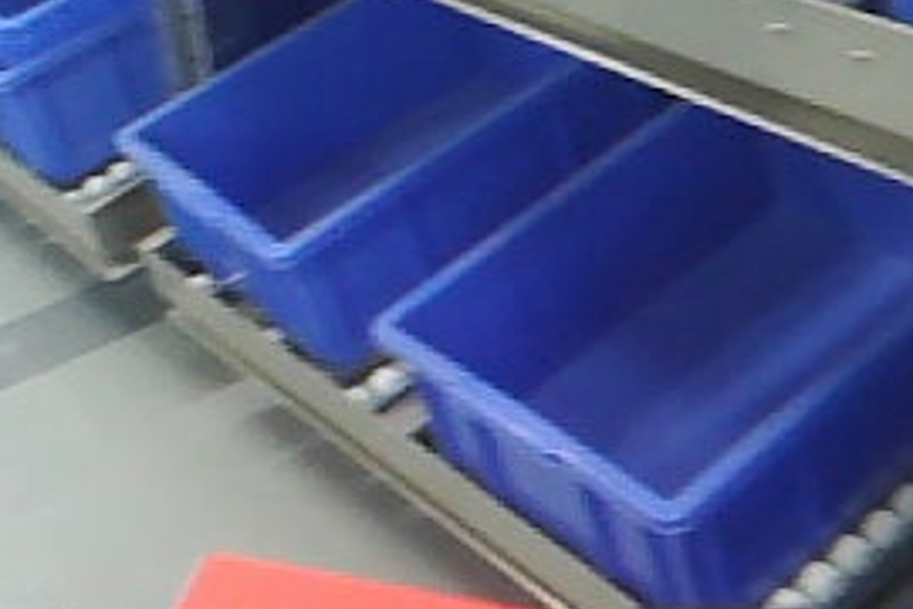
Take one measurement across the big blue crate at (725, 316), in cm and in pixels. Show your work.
Physical size ≈ 35.5 cm
Edges: (595, 166), (880, 496)
Size in pixels = √((880 - 595)² + (496 - 166)²) = 436 px
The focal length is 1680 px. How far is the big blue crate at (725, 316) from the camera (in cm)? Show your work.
Distance from the camera = focal length · physical size / size in pixels = 1680 · 35.5 / 436 = 136.8 cm
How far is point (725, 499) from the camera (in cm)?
112.3
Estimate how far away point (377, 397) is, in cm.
149.6
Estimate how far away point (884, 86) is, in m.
0.860
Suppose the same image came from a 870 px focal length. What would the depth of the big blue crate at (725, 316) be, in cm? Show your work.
Distance from the camera = focal length · physical size / size in pixels = 870 · 35.5 / 436 = 70.8 cm
